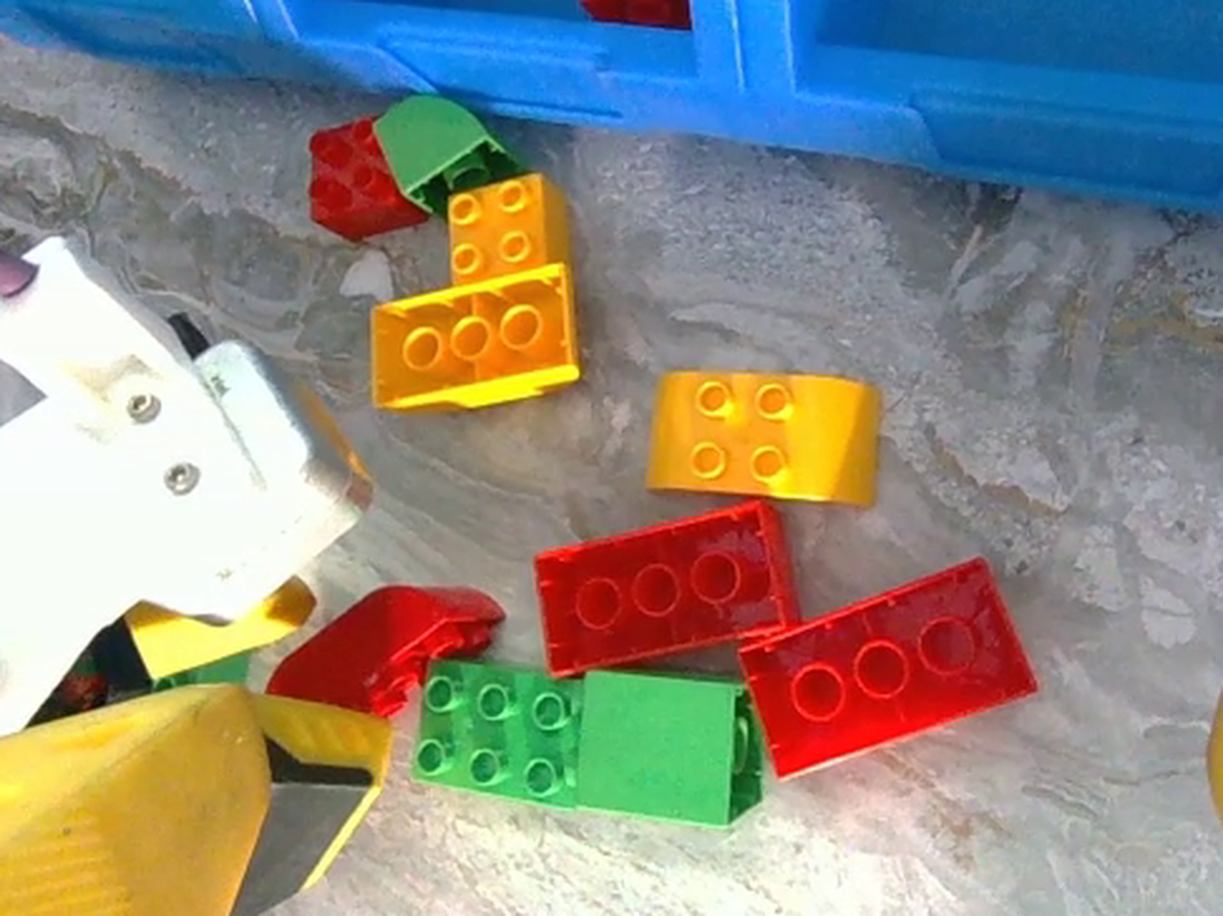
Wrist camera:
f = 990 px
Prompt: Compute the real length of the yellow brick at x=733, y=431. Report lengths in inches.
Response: 2.4

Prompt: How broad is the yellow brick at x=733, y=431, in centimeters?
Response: 3.0

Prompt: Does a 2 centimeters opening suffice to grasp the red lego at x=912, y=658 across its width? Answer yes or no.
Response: No.

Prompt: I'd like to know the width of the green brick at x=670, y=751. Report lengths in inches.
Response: 1.7

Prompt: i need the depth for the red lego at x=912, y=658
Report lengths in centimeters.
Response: 23.0

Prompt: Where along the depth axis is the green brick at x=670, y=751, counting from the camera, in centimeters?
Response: 22.8

